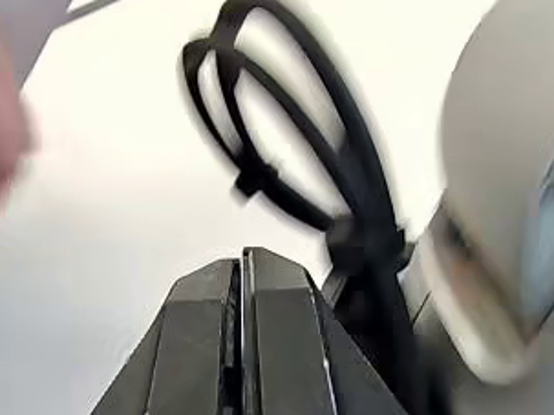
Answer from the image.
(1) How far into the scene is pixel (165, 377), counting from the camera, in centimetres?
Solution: Estimated at 6.3 centimetres.
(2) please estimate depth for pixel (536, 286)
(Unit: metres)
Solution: I'd say 0.086 metres.
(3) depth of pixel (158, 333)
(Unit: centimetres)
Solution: Approximately 7.0 centimetres.
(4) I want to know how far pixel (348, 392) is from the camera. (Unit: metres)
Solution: I'd say 0.063 metres.
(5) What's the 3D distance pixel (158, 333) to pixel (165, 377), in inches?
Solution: The distance is about 0.3 inches.
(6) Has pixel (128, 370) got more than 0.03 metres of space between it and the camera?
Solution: yes
